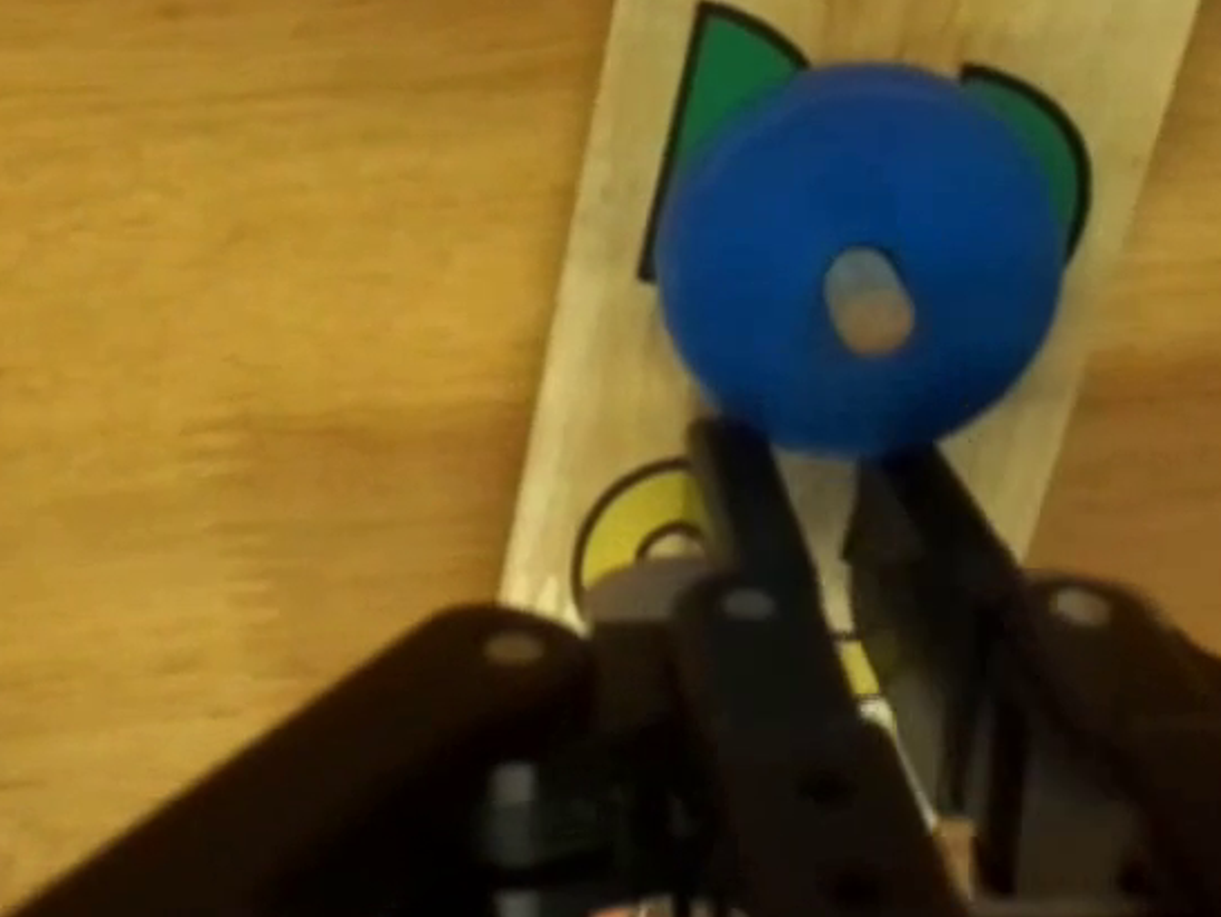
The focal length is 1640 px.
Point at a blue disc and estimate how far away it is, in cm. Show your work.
Position in the image: (871, 159)
Endpoints: (695, 380), (1025, 150)
Apparent size = √((1025 − 695)² + (380 − 150)²) = 402 px
Physical size ≈ 3.8 cm
Depth = focal length × physical size ÷ apparent size = 1640 × 3.8 ÷ 402 = 15.5 cm
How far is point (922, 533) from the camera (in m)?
0.148
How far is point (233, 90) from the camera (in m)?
0.180
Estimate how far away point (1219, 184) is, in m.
0.177
